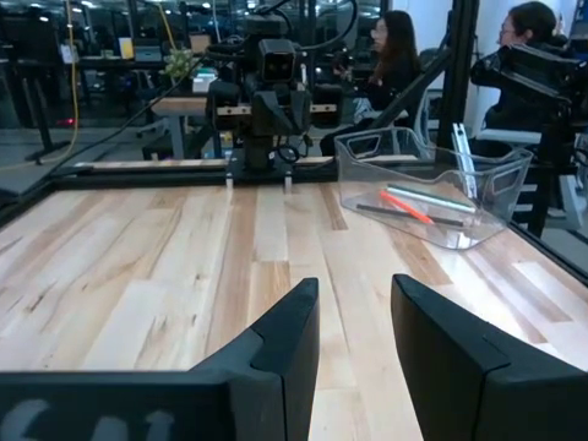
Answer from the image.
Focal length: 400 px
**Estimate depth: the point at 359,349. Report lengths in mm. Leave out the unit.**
336

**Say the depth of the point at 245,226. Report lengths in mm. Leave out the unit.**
580

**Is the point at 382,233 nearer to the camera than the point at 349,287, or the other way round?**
point at 349,287

